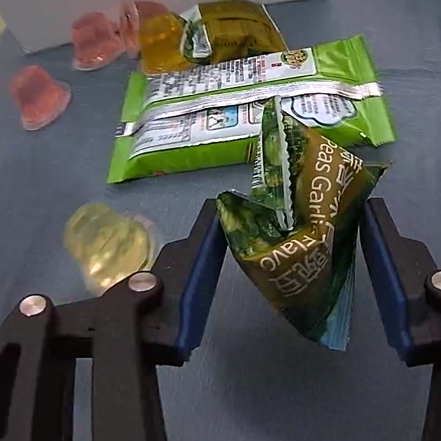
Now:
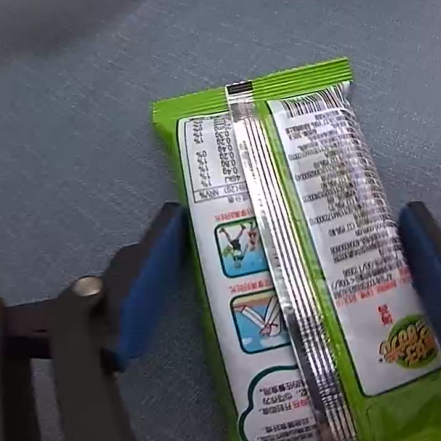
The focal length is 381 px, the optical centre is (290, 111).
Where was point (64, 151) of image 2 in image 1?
hidden
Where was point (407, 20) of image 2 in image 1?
hidden
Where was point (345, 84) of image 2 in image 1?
hidden
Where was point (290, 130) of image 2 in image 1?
hidden
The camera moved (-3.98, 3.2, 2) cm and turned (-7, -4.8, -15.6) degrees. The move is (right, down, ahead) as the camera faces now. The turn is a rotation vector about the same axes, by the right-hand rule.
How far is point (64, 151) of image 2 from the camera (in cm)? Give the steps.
In image 1: hidden, so can't triangulate
Depth by eye ≈ 13.8 cm
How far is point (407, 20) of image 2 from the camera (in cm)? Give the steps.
In image 1: hidden, so can't triangulate
Depth by eye ≈ 17.9 cm
